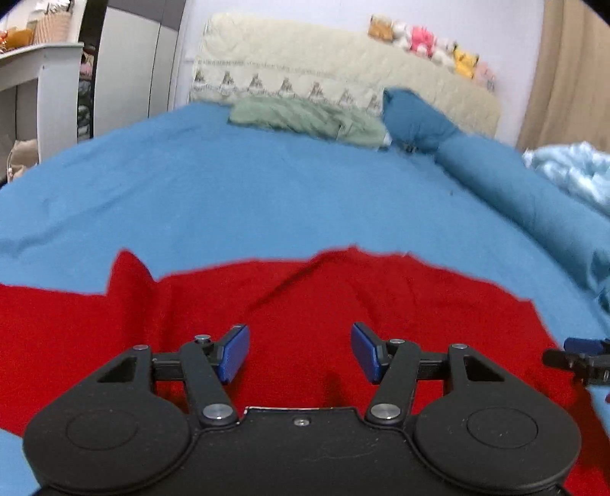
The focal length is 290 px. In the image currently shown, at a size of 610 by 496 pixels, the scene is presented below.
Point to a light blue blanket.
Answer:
(575,171)

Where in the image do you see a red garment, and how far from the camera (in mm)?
(343,298), 267 mm

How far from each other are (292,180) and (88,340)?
451mm

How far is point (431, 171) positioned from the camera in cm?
92.7

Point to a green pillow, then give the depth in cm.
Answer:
(309, 120), 97.8 cm

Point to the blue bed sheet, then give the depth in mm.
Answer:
(248, 198), 417 mm

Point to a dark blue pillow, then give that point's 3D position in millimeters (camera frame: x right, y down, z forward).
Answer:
[415,118], at (551, -707, 1164)

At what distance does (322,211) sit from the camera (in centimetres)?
43.5

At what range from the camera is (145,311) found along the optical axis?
0.19 m

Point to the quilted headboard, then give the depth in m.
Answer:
(343, 72), 1.193 m

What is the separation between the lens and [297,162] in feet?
2.11

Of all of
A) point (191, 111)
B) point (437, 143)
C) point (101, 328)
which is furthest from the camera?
point (437, 143)

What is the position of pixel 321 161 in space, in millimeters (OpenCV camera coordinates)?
(52, -264, 694)

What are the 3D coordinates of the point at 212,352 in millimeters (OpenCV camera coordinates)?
(-36, 35, 105)

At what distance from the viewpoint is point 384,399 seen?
0.215 feet

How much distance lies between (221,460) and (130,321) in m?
0.16

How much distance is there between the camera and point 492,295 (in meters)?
0.32

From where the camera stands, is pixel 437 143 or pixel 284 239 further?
pixel 437 143

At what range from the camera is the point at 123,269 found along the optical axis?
191mm

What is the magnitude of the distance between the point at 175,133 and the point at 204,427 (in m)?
0.81

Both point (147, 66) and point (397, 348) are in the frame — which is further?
point (147, 66)

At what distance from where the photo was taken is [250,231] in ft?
1.12

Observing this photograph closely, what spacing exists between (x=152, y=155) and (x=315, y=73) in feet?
3.57
